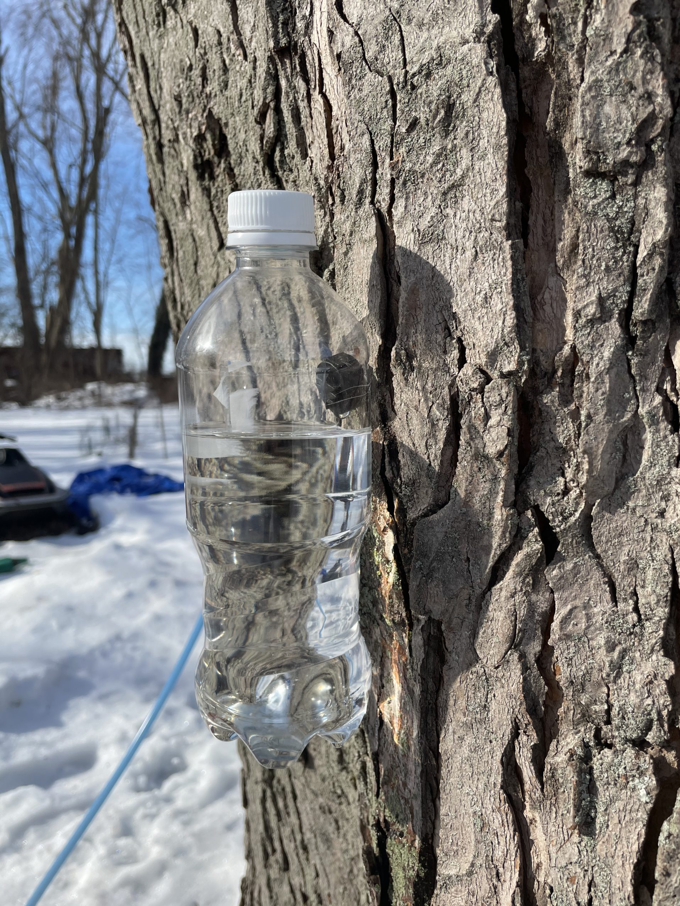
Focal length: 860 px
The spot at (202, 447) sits 32.1 cm from the camera.
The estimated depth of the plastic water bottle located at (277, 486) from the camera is 32.4 cm.
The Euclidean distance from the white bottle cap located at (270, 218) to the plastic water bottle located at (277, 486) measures 9.7 cm.
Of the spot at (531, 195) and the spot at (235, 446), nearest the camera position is the spot at (531, 195).
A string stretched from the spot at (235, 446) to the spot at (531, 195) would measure 14.2 cm.
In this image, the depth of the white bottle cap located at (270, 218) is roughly 28.6 cm.
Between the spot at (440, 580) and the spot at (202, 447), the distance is 10.0 cm.
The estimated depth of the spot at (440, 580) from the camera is 29.5 cm.
